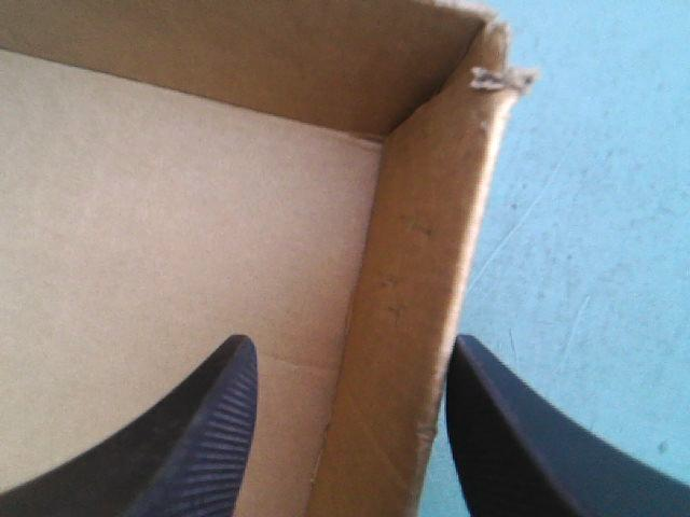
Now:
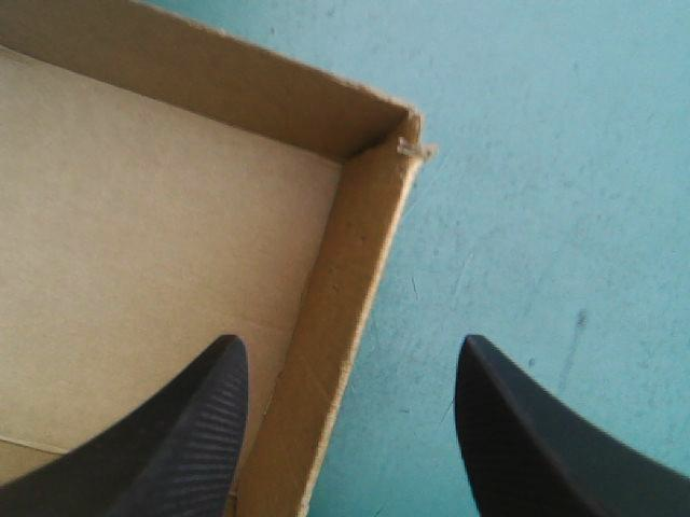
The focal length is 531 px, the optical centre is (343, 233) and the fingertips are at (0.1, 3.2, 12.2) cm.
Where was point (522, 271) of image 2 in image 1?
[652, 324]
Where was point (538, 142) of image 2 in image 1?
[674, 150]
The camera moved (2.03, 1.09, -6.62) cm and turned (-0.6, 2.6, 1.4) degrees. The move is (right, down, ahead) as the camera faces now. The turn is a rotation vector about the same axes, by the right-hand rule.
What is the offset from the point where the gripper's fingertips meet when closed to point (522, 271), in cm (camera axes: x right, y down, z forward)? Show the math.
Same point in image 1: (652, 324)
Lens distortion: small
Without the rotation = (652, 324) rotated by (0.6, -2.6, -1.4) degrees = (622, 309)
Disparity in x = 622 - 522 = 100 px
Pixels from centre = 622 - 343 = 279 px
Depth = (focal length · move right - pixels from centre · move ahead) / disparity = (531 · 2.03 - 279 · (-6.62)) / 100 = (1077.93 - (-1846.98)) / 100 = 2924.91 / 100 = 29.2 cm
Right of the camera = (x - centre x) · depth / focal length = (522 - 343) · 29.2 / 531 = 9.8 cm
Down from the camera = (y - centre y) · depth / focal length = (271 - 233) · 29.2 / 531 = 2.1 cm
From the fingertips = (right, down, depth) - fingertips = (9.8, 2.1, 29.2) - (0.1, 3.2, 12.2) = (9.7, -1.1, 17.0) cm
Between the fingers? no
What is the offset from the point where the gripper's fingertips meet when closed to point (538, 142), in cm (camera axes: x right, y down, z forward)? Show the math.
Same point in image 1: (674, 150)
Lens distortion: small
Without the rotation = (674, 150) rotated by (0.6, -2.6, -1.4) degrees = (640, 139)
Disparity in x = 640 - 538 = 102 px
Pixels from centre = 640 - 343 = 297 px
Depth = (focal length · move right - pixels from centre · move ahead) / disparity = (531 · 2.03 - 297 · (-6.62)) / 102 = (1077.93 - (-1966.14)) / 102 = 3044.07 / 102 = 29.8 cm
Right of the camera = (x - centre x) · depth / focal length = (538 - 343) · 29.8 / 531 = 10.9 cm
Down from the camera = (y - centre y) · depth / focal length = (142 - 233) · 29.8 / 531 = -5.1 cm
From the fingertips = (right, down, depth) - fingertips = (10.9, -5.1, 29.8) - (0.1, 3.2, 12.2) = (10.8, -8.3, 17.6) cm
Between the fingers? no
